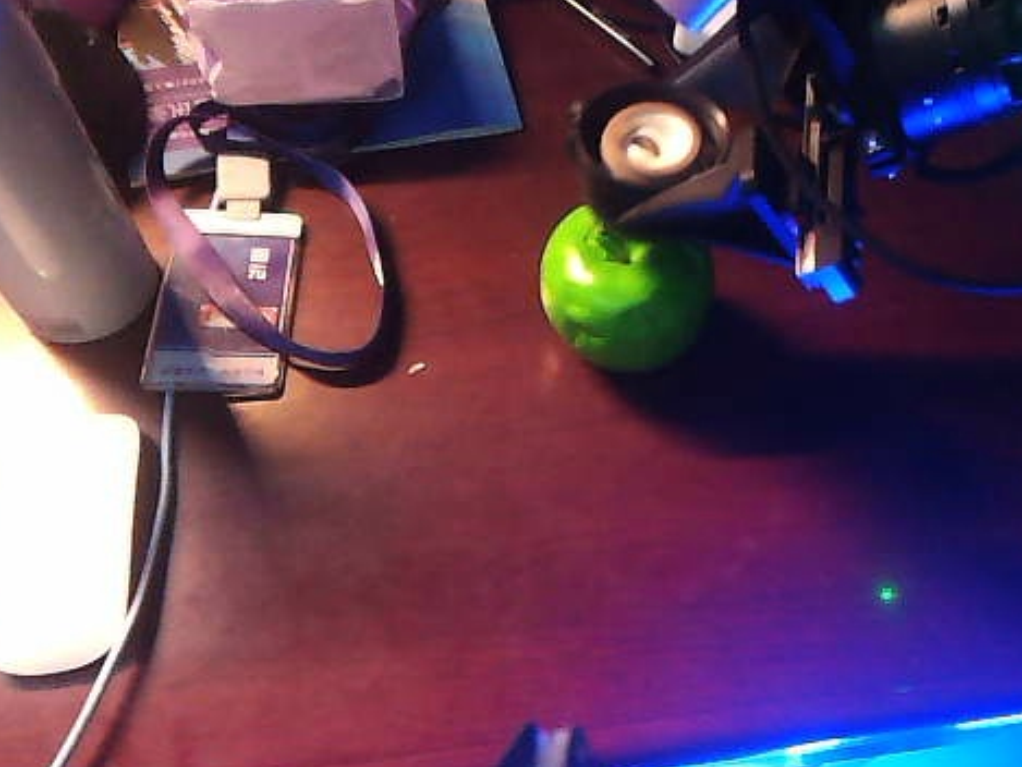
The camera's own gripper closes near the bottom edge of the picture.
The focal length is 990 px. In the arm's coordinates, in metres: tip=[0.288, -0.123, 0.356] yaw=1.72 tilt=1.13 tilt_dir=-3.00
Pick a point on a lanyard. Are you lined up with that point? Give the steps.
Lanyard: at (225, 293)
Spot straight below the gripper: below the image
Gap right in the image: about -0.192 m
Gap up in the image: about 0.277 m
Image right, in the arm's axes = (cos(yaw), sin(yaw)) = (cos(1.72), sin(1.72)) = (-0.149, 0.989)
Image up, in the arm's axes = (-sin(yaw), cos(yaw)) = (-0.989, -0.149)
Move = gap right * image right + gap up * image up = -0.192 * (-0.149, 0.989) + 0.277 * (-0.989, -0.149) = (-0.245, -0.231) m
Goal = tip + move = (0.288, -0.123) + (-0.245, -0.231) = (0.043, -0.354) m
Distance to move = sqrt((-0.245)^2 + (-0.231)^2) = 0.337 m
Lined up (within 0.02 m)? 0.337 >= 0.02, so no
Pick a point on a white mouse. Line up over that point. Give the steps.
White mouse: at (53, 539)
Spot straight below the gripper: below the image
Gap right in the image: about -0.228 m
Gap up in the image: about 0.146 m
Image right, in the arm's axes = (cos(yaw), sin(yaw)) = (cos(1.72), sin(1.72)) = (-0.149, 0.989)
Image up, in the arm's axes = (-sin(yaw), cos(yaw)) = (-0.989, -0.149)
Move = gap right * image right + gap up * image up = -0.228 * (-0.149, 0.989) + 0.146 * (-0.989, -0.149) = (-0.110, -0.247) m
Goal = tip + move = (0.288, -0.123) + (-0.110, -0.247) = (0.178, -0.370) m
Distance to move = sqrt((-0.110)^2 + (-0.247)^2) = 0.270 m
Already lined up (within 0.02 m)? 0.270 >= 0.02, so no
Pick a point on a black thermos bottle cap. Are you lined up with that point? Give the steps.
Black thermos bottle cap: at (648, 144)
Spot straight below the gripper: below the image
Gap right in the image: about 0.011 m
Gap up in the image: about 0.279 m
Image right, in the arm's axes = (cos(yaw), sin(yaw)) = (cos(1.72), sin(1.72)) = (-0.149, 0.989)
Image up, in the arm's axes = (-sin(yaw), cos(yaw)) = (-0.989, -0.149)
Move = gap right * image right + gap up * image up = 0.011 * (-0.149, 0.989) + 0.279 * (-0.989, -0.149) = (-0.278, -0.031) m
Goal = tip + move = (0.288, -0.123) + (-0.278, -0.031) = (0.010, -0.154) m
Distance to move = sqrt((-0.278)^2 + (-0.031)^2) = 0.280 m
Lined up (within 0.02 m)? 0.280 >= 0.02, so no
